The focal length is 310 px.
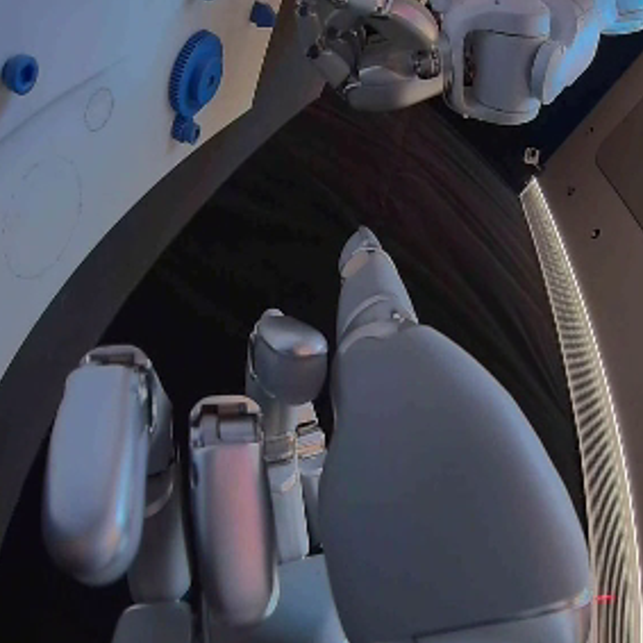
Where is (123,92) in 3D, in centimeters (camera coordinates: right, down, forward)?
(-13.3, -12.6, 16.6)

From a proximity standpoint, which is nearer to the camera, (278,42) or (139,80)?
(139,80)

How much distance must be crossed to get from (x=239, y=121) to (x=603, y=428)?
1700 millimetres

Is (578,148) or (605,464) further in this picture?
(578,148)

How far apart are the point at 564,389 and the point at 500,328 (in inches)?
21.83

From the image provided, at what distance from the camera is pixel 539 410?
1103 mm

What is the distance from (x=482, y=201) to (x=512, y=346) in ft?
3.149

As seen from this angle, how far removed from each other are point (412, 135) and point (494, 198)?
0.731 metres

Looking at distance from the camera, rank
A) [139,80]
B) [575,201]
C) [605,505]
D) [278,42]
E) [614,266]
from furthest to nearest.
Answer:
[575,201], [614,266], [605,505], [278,42], [139,80]

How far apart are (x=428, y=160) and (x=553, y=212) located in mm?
1263

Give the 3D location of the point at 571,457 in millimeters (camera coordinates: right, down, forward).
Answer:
(1171, 485, 1066)

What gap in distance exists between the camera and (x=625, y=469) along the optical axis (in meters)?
0.844

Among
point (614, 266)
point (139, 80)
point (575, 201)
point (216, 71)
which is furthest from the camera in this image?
point (575, 201)

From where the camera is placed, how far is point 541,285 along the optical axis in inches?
66.95

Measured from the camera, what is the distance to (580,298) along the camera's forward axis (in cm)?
144.0

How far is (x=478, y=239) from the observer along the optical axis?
1.493 meters

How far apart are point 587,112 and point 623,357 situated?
79.83 inches

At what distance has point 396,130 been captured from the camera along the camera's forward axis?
1657mm

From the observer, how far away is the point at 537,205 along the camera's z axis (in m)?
2.125

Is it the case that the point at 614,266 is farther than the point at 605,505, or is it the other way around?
the point at 614,266

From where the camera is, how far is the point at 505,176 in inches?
93.96

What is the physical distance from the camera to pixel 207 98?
0.240 meters

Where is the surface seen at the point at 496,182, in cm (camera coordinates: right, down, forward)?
(138.2, -94.6, 216.0)
